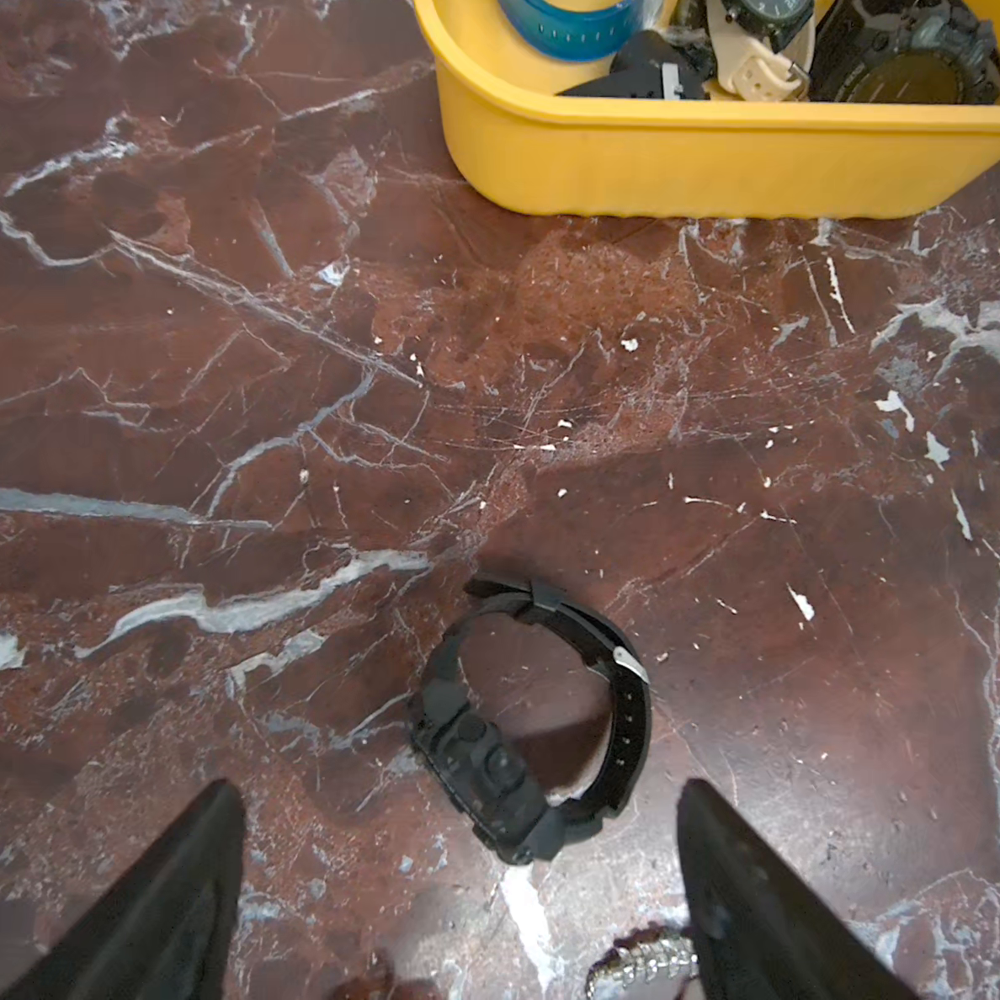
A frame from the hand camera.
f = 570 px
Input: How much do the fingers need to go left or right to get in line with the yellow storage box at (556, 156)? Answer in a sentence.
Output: The side offset from the fingertips to the yellow storage box works out to 3.1cm to the right.
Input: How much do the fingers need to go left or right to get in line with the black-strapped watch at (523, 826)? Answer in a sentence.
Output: The side offset from the fingertips to the black-strapped watch at (523, 826) works out to 1.5cm to the right.
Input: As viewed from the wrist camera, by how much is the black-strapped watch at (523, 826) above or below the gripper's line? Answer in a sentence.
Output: To bring the jaws onto the black-strapped watch at (523, 826) vertically in the wrist view, the gripper should travel 5.6cm down.
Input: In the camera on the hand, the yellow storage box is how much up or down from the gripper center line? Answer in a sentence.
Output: From the hand camera's perspective, the yellow storage box is offset from the gripper centerline by 9.6cm up.
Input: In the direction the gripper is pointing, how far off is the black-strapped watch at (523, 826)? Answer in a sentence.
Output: The forward offset of the black-strapped watch at (523, 826) from the gripper's fingertips along the tool axis is 3.6cm.
